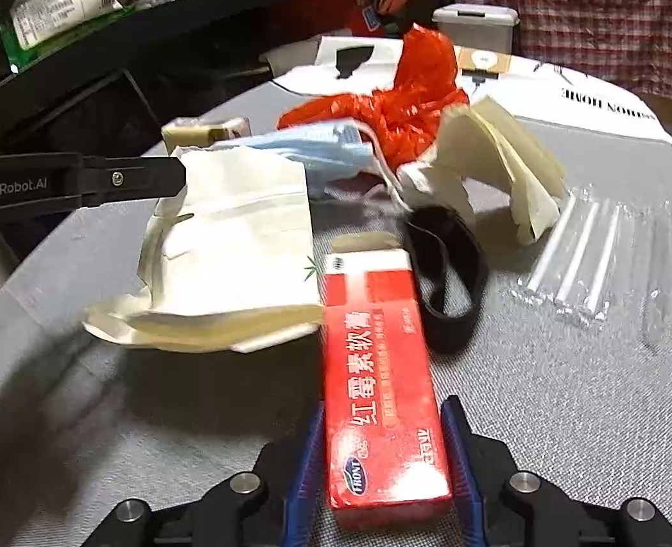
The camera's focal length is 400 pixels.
Input: How far away does the red ointment box at <380, 382> sit from the point where this was shot (centimetres)?
Output: About 11.8 centimetres
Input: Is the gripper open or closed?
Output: Partly open, around an object
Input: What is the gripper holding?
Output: A red and white box
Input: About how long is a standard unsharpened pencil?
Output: About 19 cm
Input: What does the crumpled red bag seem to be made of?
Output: It seems to be made of thin, shiny plastic.
